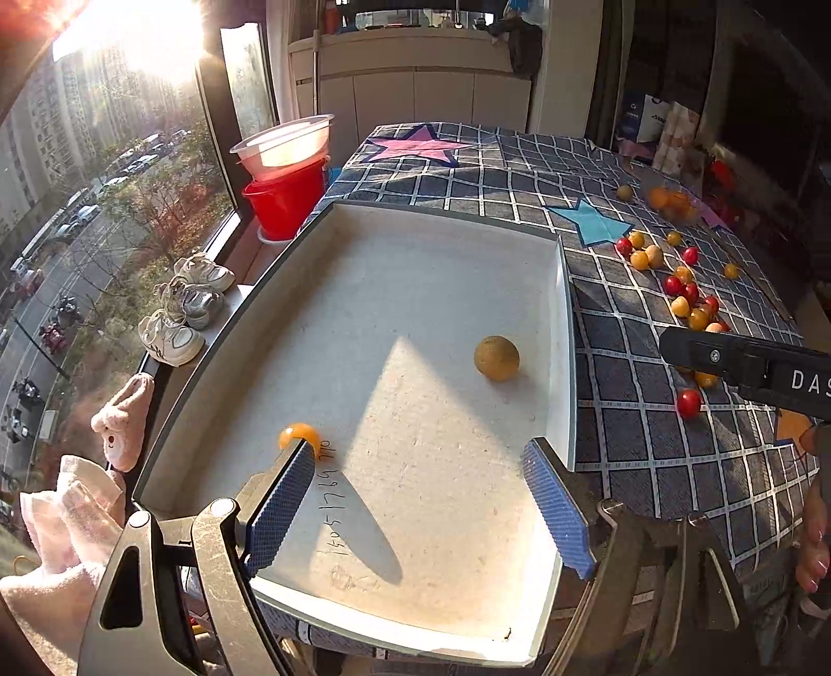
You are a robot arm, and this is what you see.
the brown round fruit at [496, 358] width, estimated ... 0.028 m
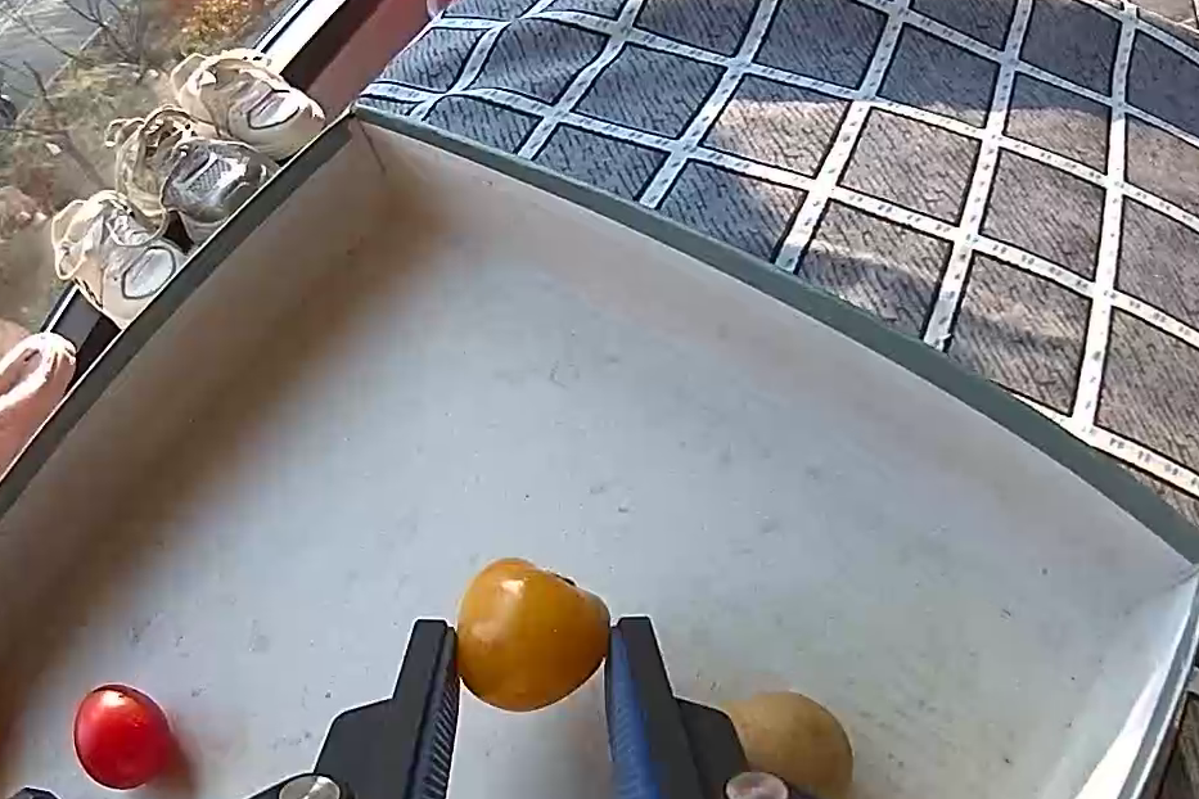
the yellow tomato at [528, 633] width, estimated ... 0.023 m
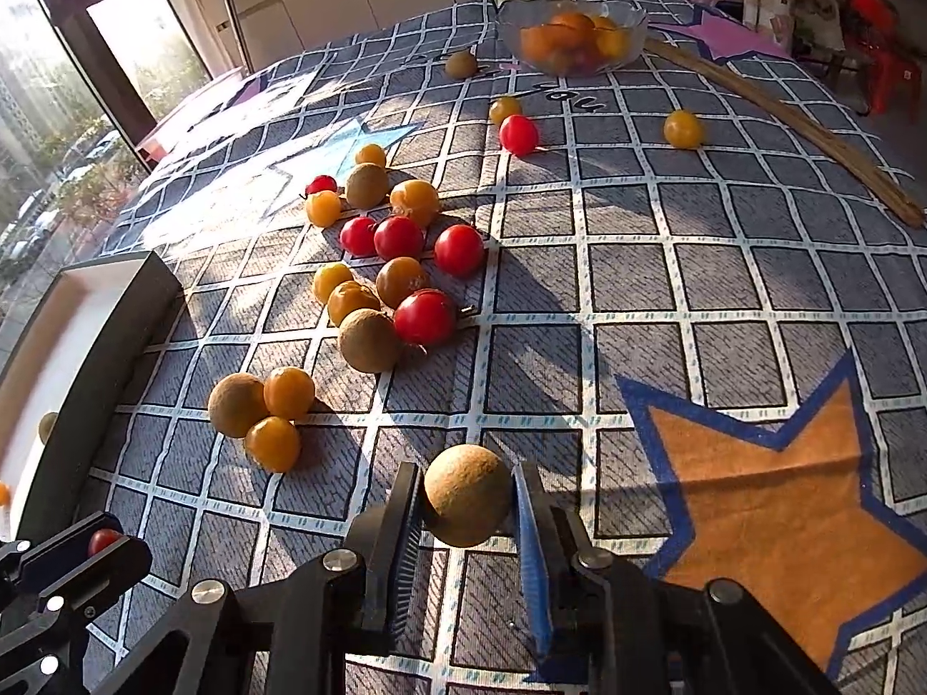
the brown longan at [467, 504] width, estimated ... 0.022 m
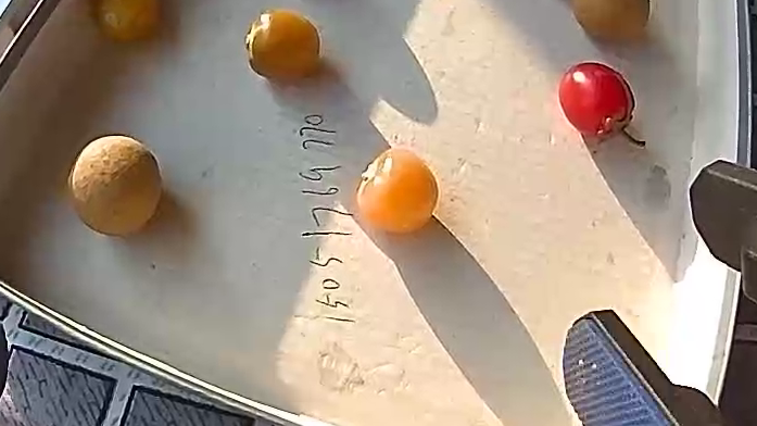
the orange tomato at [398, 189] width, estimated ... 0.023 m
